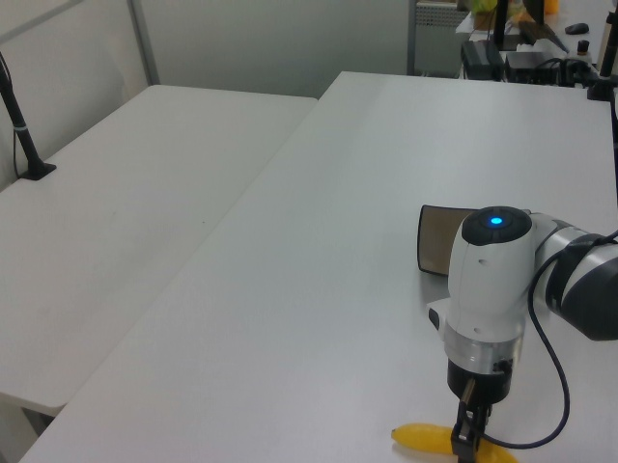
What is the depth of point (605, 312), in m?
0.58
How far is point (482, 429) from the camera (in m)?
0.73
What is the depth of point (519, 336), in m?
0.65
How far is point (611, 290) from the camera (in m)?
0.58
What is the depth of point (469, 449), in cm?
69.9
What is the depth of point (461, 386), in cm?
69.7
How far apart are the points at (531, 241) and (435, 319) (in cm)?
18.2
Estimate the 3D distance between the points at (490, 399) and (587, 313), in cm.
16.5
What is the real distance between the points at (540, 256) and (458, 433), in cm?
23.4
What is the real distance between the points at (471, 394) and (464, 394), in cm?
0.9
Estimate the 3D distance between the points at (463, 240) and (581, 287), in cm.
12.6
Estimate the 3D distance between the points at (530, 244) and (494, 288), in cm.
5.8
